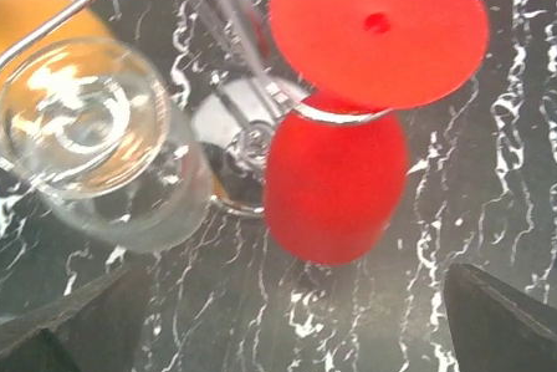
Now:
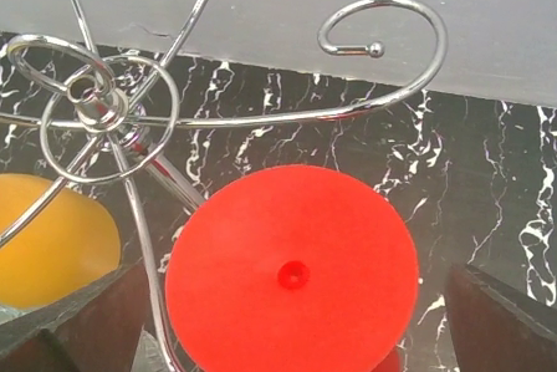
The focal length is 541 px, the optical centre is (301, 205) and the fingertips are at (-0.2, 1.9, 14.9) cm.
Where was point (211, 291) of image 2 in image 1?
[307, 26]
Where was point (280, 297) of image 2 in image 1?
[364, 37]
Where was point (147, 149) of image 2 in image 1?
out of view
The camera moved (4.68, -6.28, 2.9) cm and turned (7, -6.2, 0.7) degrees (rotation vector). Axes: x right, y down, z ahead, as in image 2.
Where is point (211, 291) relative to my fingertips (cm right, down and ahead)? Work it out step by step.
Same point in image 1: (307, 26)
Lens distortion: small
Without the rotation = (307, 26) rotated by (-7, 6.2, -0.7) degrees = (363, 96)
Disparity in y = 96 − 291 = -195 px
Pixels from centre = 96 − 205 = -109 px
Depth = (focal length × move down − pixels from centre × move ahead) ÷ disparity = (541 × (-6.28) − (-109) × 2.9) ÷ (-195) = (-3397.48 − (-316.1)) ÷ (-195) = -3081.38 ÷ (-195) = 15.8 cm
Right of the camera = (x − centre x) × depth ÷ focal length = (211 − 301) × 15.8 ÷ 541 = -2.6 cm
Down from the camera = (y − centre y) × depth ÷ focal length = (291 − 205) × 15.8 ÷ 541 = 2.5 cm
Offset = (right, down, depth) − fingertips = (-2.6, 2.5, 15.8) − (-0.2, 1.9, 14.9) = (-2.4, 0.6, 0.9) cm
If I closed now, would that point be between the fingertips? maybe
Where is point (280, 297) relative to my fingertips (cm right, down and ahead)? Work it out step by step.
Same point in image 1: (364, 37)
Lens distortion: small
Without the rotation = (364, 37) rotated by (-7, 6.2, -0.7) degrees = (420, 104)
Disparity in y = 104 − 297 = -193 px
Pixels from centre = 104 − 205 = -101 px
Depth = (focal length × move down − pixels from centre × move ahead) ÷ disparity = (541 × (-6.28) − (-101) × 2.9) ÷ (-193) = (-3397.48 − (-292.9)) ÷ (-193) = -3104.58 ÷ (-193) = 16.1 cm
Right of the camera = (x − centre x) × depth ÷ focal length = (280 − 301) × 16.1 ÷ 541 = -0.6 cm
Down from the camera = (y − centre y) × depth ÷ focal length = (297 − 205) × 16.1 ÷ 541 = 2.7 cm
Offset = (right, down, depth) − fingertips = (-0.6, 2.7, 16.1) − (-0.2, 1.9, 14.9) = (-0.4, 0.8, 1.2) cm
If I closed now, would that point be between the fingertips? maybe
